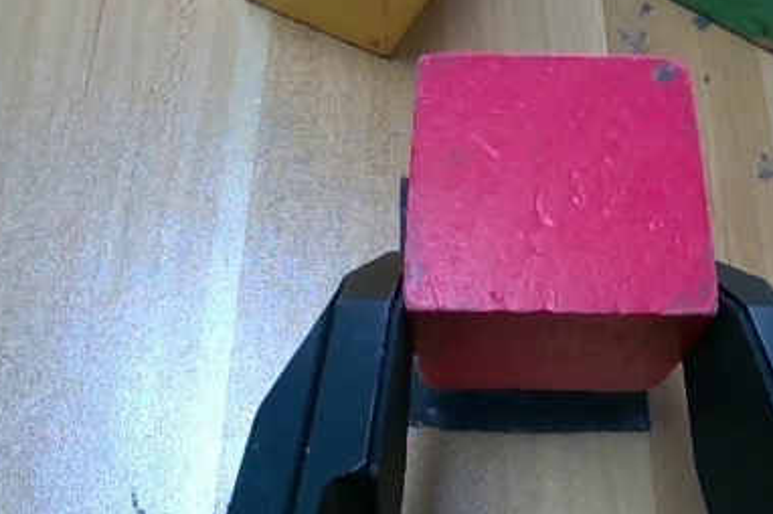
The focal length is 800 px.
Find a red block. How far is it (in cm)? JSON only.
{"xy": [561, 272], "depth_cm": 10.4}
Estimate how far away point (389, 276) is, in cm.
11.2
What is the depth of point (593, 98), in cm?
11.5
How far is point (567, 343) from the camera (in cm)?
11.1
